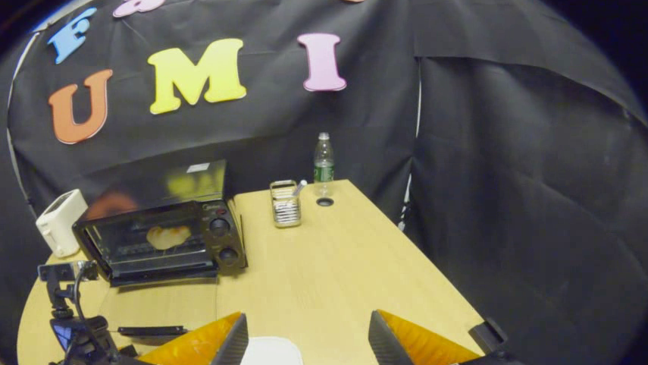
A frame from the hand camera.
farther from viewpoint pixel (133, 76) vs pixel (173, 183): pixel (133, 76)
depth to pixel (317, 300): 15.4 in
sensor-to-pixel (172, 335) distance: 9.8 in
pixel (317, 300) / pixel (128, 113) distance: 38.3 in
